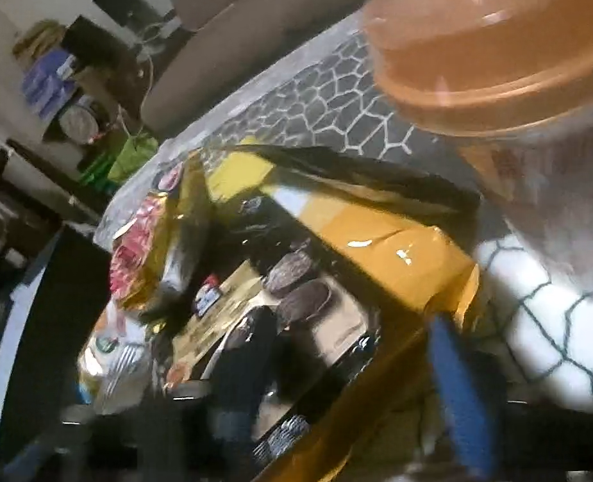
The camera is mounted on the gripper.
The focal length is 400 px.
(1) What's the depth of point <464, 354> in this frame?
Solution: Around 8.2 centimeters.
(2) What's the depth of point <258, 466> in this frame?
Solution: Around 11.1 centimeters.
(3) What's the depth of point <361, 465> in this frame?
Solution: Around 15.0 centimeters.
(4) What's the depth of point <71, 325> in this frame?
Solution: Around 31.7 centimeters.
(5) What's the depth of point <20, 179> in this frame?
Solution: Around 146.7 centimeters.
